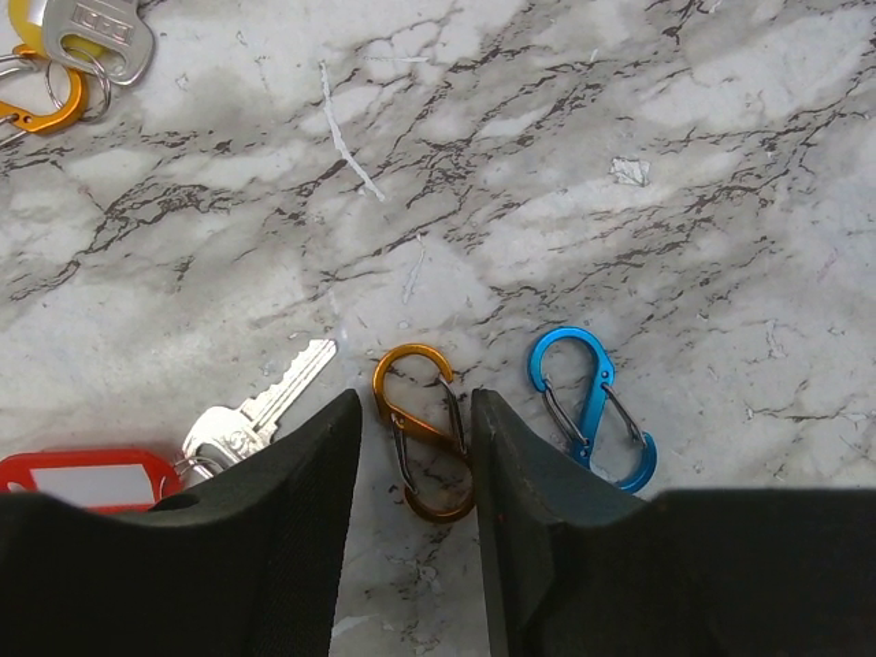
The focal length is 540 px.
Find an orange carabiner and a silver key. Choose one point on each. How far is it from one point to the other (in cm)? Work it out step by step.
Orange carabiner: pixel (405, 424), depth ~ 15.2 cm
Silver key: pixel (238, 431), depth ~ 15.1 cm
Gap in the image plane ~ 4.7 cm
Depth gap = 15.2 - 15.1 = 0.1 cm
Straight-line distance = sqrt(gap in the image plane**2 + depth gap**2) = sqrt(4.7**2 + 0.1**2) = 4.7 cm
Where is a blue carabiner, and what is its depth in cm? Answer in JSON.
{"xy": [582, 431], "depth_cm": 15.0}
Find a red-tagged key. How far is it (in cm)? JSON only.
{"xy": [99, 479], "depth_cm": 14.4}
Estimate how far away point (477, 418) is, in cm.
13.5
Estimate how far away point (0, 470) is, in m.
0.141
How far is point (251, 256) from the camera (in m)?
0.151
